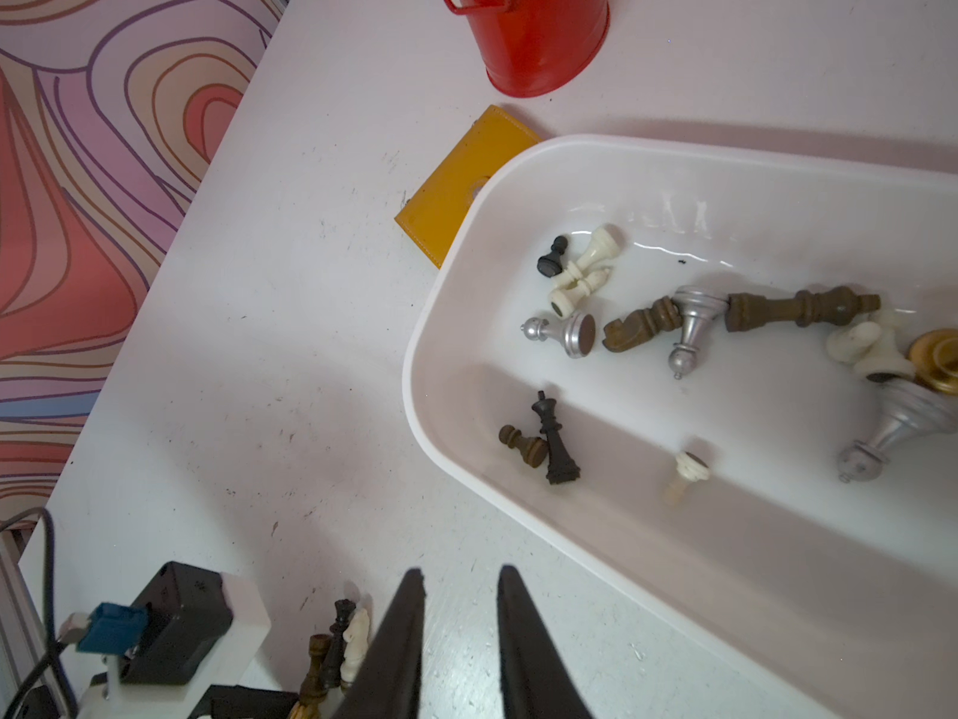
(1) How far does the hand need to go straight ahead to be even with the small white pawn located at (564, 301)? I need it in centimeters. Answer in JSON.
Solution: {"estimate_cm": 16.4}
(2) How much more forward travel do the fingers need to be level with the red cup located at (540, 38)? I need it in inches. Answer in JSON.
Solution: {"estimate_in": 10.5}
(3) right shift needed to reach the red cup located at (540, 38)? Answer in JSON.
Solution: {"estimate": true}
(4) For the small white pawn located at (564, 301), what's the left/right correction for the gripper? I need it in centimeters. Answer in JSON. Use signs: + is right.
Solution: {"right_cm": 5.8}
